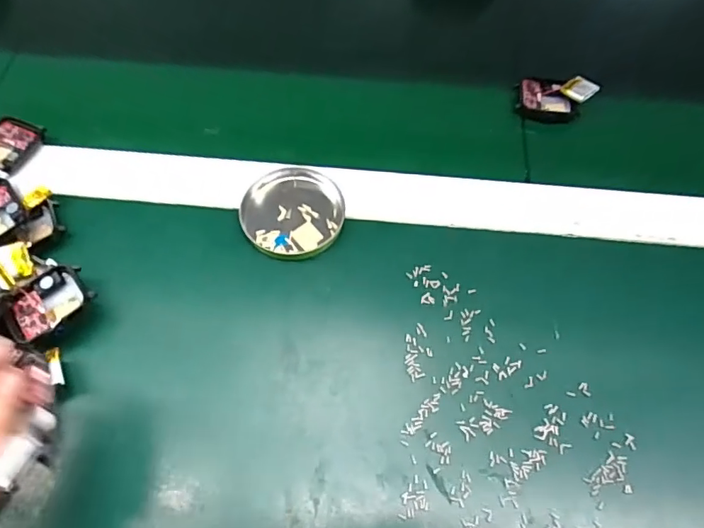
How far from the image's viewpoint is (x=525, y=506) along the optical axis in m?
0.27

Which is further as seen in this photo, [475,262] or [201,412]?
[475,262]

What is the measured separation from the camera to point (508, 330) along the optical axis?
30.9 cm

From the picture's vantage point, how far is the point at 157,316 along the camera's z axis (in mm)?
319

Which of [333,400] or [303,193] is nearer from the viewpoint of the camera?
[333,400]

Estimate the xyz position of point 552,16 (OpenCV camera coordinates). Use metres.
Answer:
(0.395, -0.487, 1.026)

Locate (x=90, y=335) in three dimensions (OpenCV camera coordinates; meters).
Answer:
(-0.155, 0.042, 0.308)

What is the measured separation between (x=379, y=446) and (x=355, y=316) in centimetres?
7.6

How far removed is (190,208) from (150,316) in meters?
0.08

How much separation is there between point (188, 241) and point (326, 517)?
0.19 m

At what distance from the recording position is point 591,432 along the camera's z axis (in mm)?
283

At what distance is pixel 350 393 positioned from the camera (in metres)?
0.29

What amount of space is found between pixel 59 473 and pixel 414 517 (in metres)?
0.18

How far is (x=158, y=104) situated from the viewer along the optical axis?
449 mm

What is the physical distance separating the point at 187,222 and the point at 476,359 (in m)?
0.20

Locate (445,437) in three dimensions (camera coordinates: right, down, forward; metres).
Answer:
(0.050, 0.093, 0.280)

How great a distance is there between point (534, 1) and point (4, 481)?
44.39 inches

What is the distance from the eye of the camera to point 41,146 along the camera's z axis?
0.37m

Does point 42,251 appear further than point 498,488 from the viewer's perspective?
Yes

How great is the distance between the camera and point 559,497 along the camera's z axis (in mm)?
267

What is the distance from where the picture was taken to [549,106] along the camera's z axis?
0.40 meters
